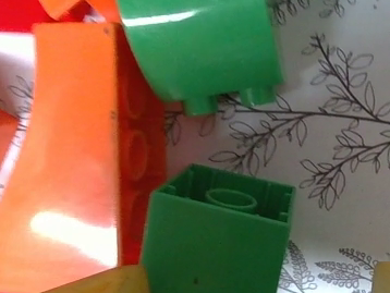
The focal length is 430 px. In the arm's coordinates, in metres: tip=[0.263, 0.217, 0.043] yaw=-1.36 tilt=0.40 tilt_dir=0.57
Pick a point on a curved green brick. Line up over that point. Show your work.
Curved green brick: at (199, 24)
Where the gripper would land: (261, 283)
Offset right in the picture ≈ -0.012 m
Offset up in the picture ≈ 0.057 m
Picture right, in the arm's axes = (cos(yaw), sin(yaw)) = (cos(-1.36), sin(-1.36)) = (0.209, -0.978)
Picture up, in the arm's axes = (-sin(yaw), cos(yaw)) = (0.978, 0.209)
Move = offset right × picture right + offset up × picture up = -0.012 × (0.209, -0.978) + 0.057 × (0.978, 0.209) = (0.053, 0.024) m
Goal = tip + move = (0.263, 0.217) + (0.053, 0.024) = (0.316, 0.241) m
Length of the move = √(0.053² + 0.024²) = 0.058 m
Lined up before moving (within 0.02 m)? 0.058 ≥ 0.02, so no
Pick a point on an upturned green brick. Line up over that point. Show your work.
Upturned green brick: at (215, 279)
Where the gripper would land: (261, 283)
Offset right in the picture ≈ -0.010 m
Offset up in the picture ≈ 0.001 m
Picture right, in the arm's axes = (cos(yaw), sin(yaw)) = (cos(-1.36), sin(-1.36)) = (0.209, -0.978)
Picture up, in the arm's axes = (-sin(yaw), cos(yaw)) = (0.978, 0.209)
Move = offset right × picture right + offset up × picture up = -0.010 × (0.209, -0.978) + 0.001 × (0.978, 0.209) = (-0.001, 0.010) m
Goal = tip + move = (0.263, 0.217) + (-0.001, 0.010) = (0.262, 0.227) m
Length of the move = √((-0.001)² + 0.010²) = 0.010 m
Lined up before moving (within 0.02 m)? 0.010 < 0.02, so yes
